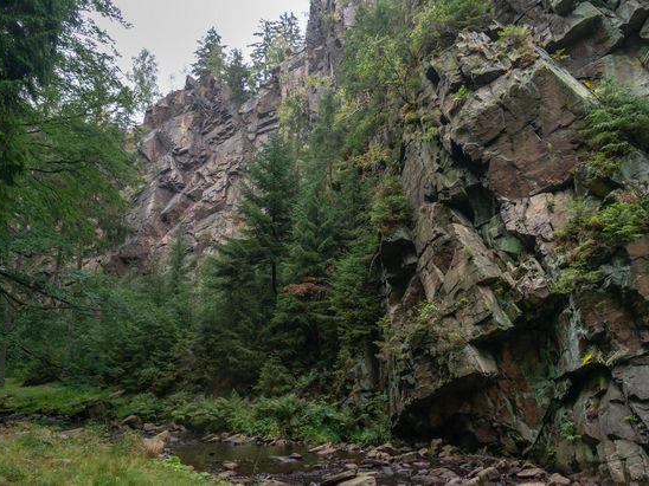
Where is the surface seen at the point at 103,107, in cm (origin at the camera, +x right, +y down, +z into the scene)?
(-516, -318, 1089)

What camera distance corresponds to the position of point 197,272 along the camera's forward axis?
41572 millimetres

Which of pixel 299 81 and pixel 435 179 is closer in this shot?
pixel 435 179

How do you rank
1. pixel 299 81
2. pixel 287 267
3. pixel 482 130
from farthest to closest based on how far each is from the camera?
pixel 299 81
pixel 287 267
pixel 482 130

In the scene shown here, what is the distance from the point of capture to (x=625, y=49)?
1667 cm

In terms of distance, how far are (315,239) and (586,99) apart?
13.4 meters

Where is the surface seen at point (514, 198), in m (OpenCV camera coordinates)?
(6.33, -1.50, 15.31)

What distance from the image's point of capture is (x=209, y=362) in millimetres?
25216

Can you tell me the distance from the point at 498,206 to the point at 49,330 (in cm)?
1488

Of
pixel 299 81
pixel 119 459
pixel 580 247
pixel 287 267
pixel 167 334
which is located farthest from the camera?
pixel 299 81

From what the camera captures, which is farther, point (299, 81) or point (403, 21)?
point (299, 81)

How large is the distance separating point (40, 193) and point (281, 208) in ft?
60.0

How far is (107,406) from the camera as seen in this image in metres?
23.7

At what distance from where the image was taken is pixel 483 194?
55.7ft

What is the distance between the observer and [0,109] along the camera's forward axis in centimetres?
719

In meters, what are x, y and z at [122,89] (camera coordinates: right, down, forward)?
(-4.55, -3.47, 10.49)

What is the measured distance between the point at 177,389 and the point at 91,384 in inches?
237

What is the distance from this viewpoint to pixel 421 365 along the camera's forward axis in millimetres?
15292

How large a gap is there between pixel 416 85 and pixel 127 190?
146ft

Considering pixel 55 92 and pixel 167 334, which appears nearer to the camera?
pixel 55 92

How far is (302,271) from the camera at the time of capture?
23.1 m

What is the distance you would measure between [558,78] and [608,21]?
4084 mm

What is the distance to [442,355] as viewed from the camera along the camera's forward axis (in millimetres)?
14457
